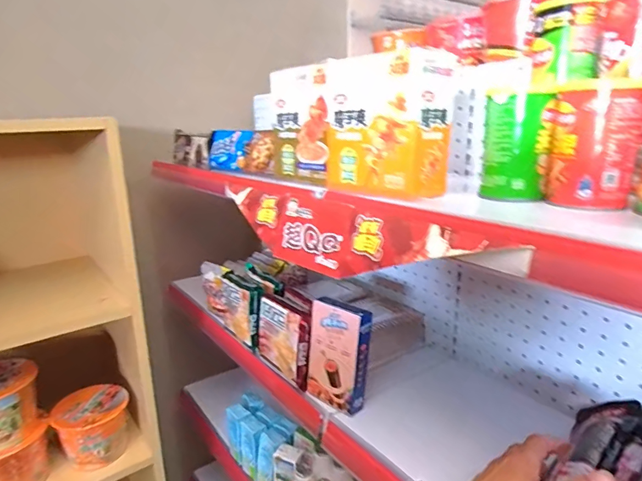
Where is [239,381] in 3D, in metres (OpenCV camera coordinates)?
(-0.237, 0.410, 1.248)

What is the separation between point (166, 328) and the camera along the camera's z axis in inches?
48.01

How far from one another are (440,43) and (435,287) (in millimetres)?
448

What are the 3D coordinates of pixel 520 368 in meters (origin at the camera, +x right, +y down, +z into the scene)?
(0.317, 0.204, 0.704)

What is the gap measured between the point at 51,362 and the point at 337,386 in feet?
2.428

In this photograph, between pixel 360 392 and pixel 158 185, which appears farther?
pixel 158 185

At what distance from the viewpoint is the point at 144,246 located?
43.03 inches

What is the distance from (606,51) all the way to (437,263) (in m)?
0.402

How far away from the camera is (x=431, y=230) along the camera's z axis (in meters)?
0.391

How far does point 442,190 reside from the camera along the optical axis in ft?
1.577

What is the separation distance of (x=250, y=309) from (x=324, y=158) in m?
0.346

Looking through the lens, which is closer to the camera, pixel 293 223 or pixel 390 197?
pixel 390 197

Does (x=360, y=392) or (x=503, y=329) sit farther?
(x=503, y=329)

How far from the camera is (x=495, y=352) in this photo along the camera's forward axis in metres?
0.732

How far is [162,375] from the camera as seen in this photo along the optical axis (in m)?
1.265

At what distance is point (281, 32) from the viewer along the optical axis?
4.441 ft

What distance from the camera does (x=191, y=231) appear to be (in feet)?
3.582

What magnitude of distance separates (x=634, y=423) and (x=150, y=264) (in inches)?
39.87

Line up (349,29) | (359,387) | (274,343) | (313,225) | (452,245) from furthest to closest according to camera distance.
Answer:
1. (349,29)
2. (274,343)
3. (359,387)
4. (313,225)
5. (452,245)

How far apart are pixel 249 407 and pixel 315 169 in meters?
0.653

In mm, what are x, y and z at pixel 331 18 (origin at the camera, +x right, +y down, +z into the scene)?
(36, -794, 1551)

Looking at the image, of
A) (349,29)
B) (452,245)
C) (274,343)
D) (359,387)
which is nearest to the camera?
(452,245)

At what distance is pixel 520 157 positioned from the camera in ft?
1.441
